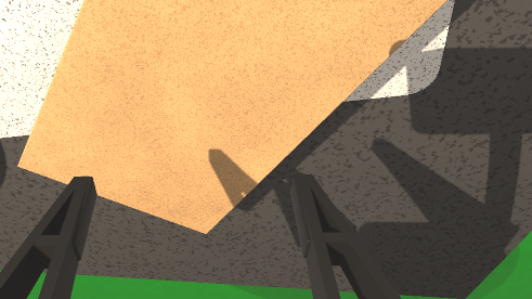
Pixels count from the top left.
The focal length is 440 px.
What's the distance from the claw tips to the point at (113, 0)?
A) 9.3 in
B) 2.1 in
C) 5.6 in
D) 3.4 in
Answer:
D
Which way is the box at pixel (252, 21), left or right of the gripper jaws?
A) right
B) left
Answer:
A
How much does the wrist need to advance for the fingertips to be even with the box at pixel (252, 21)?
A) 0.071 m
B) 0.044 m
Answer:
A
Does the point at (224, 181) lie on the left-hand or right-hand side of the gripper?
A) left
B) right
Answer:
B
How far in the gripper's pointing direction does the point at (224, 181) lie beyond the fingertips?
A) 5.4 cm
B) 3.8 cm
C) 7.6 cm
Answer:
C
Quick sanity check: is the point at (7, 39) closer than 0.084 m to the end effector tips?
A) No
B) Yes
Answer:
A
